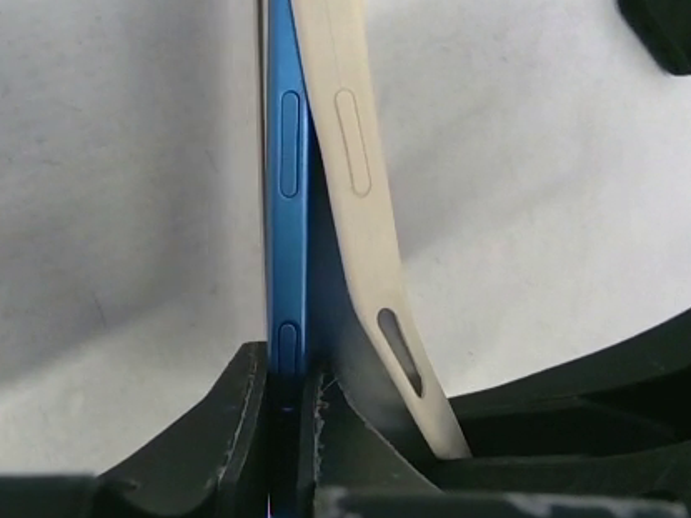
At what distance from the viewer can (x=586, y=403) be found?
132mm

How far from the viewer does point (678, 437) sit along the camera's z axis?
124 millimetres

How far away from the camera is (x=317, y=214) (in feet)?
0.379

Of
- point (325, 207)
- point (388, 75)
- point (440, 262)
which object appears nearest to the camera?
point (325, 207)

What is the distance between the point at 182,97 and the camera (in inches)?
7.21

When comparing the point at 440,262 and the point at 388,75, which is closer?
the point at 388,75

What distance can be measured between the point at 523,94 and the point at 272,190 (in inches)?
7.49

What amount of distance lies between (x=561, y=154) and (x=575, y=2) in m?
0.062

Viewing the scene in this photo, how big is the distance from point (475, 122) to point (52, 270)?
0.540 ft

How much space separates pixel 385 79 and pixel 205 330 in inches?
4.10

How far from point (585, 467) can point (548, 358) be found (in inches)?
8.43

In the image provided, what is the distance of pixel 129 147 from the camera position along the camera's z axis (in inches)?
6.95

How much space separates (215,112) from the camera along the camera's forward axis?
0.624 ft

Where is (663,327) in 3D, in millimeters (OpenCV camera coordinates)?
(64, 14, 134)

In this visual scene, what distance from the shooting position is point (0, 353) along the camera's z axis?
166 mm

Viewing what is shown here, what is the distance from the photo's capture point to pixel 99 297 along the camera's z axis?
0.179 metres

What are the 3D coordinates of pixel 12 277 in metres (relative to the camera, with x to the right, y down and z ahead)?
(-0.086, 0.005, 0.164)

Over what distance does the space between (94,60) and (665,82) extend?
282 mm

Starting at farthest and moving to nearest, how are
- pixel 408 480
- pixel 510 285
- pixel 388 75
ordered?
pixel 510 285, pixel 388 75, pixel 408 480

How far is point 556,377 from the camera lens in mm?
145

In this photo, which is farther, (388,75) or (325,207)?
(388,75)

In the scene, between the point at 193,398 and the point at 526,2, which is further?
the point at 526,2

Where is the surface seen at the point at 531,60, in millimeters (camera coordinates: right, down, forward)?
(75, -80, 271)
